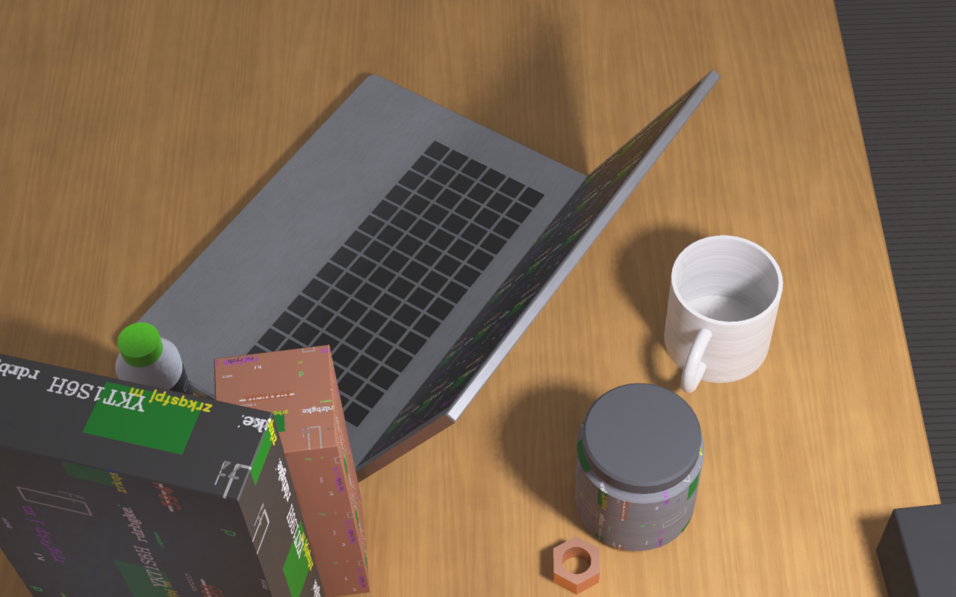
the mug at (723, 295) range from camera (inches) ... 47
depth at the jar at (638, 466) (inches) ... 40
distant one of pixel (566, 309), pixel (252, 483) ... pixel (566, 309)
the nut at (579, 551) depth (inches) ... 42
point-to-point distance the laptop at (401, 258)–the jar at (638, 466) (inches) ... 12
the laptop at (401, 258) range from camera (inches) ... 48
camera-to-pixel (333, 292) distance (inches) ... 47
